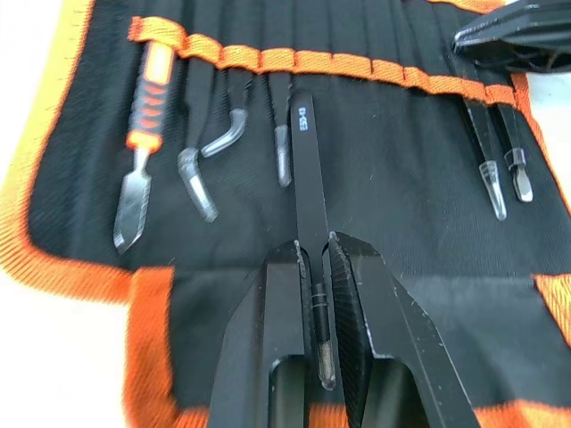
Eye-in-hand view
Prompt: distance camera the orange-handled pick located at (x=144, y=144)
A: 17 cm B: 27 cm C: 11 cm
Response: C

Prompt: How much further from the lens than pixel (x=185, y=390) is the tweezers located at (x=308, y=170)? Roughly is fine.
Response: 2 cm

Prompt: Give me the range from the camera to pixel (x=257, y=249).
A: 2 cm B: 6 cm C: 3 cm D: 11 cm
Response: D

Prompt: Depth of pixel (x=417, y=95) from the viewer?
A: 15 cm B: 7 cm
Response: A

Prompt: At what distance from the camera does pixel (x=323, y=201) appear?
A: 2 cm B: 10 cm C: 5 cm
Response: B

